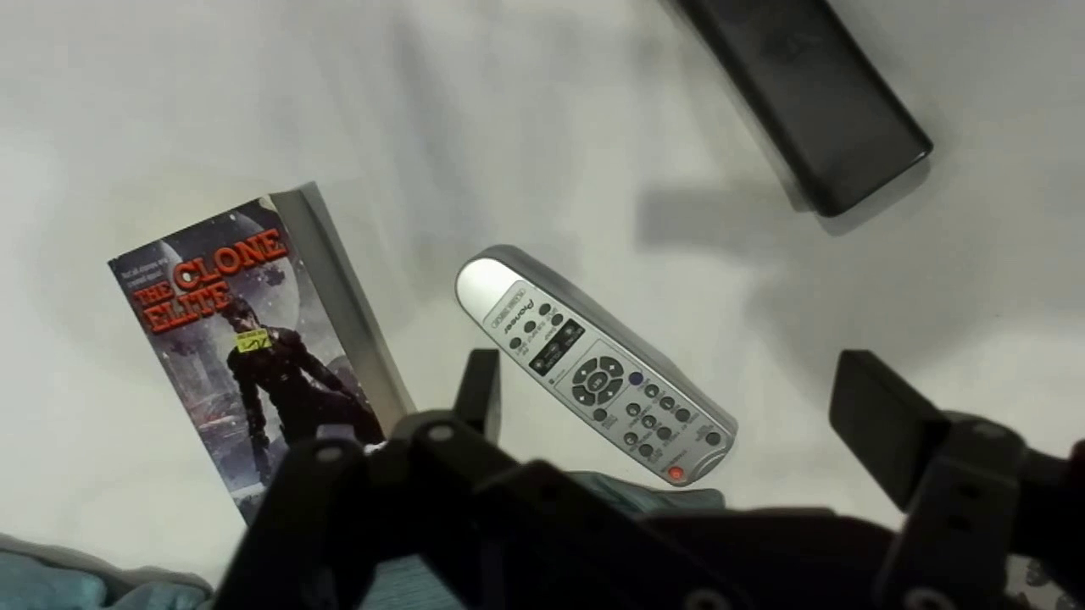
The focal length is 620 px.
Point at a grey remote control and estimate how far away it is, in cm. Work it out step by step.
Location: (589, 361)
Endpoints: (466, 263), (716, 463)
Span in the image = √((716 - 466)² + (463 - 263)²) = 320 px
Real span ≈ 16.5 cm
Depth = focal length × real span / span in the image = 620 × 16.5 / 320 = 32.0 cm
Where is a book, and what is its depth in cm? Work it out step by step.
Location: (242, 289)
Endpoints: (176, 393), (365, 298)
Span in the image = √((365 - 176)² + (393 - 298)²) = 212 px
Real span ≈ 11.3 cm
Depth = focal length × real span / span in the image = 620 × 11.3 / 212 = 33.0 cm
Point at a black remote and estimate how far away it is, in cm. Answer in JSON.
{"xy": [842, 128], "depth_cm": 26.9}
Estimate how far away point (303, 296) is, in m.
0.312
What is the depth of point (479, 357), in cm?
14.8
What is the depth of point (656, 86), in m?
0.291
